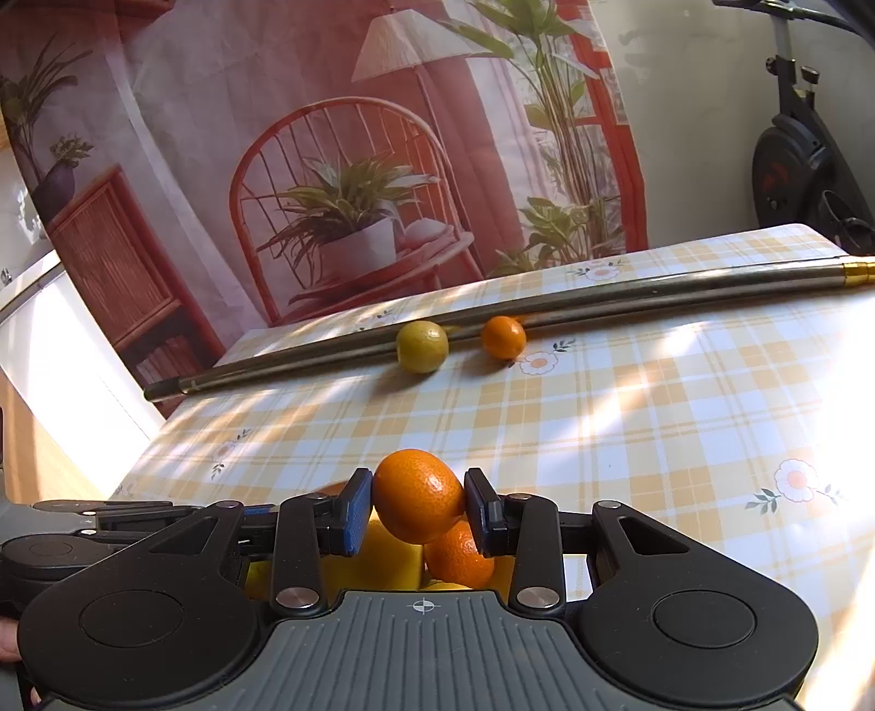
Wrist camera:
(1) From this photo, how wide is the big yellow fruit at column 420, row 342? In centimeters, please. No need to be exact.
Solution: 5
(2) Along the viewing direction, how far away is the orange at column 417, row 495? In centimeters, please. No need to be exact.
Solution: 13
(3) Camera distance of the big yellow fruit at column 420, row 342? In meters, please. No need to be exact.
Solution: 0.35
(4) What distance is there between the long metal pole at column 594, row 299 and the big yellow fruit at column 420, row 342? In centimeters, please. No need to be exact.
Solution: 16
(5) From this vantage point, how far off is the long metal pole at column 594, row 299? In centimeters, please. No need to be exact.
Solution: 33
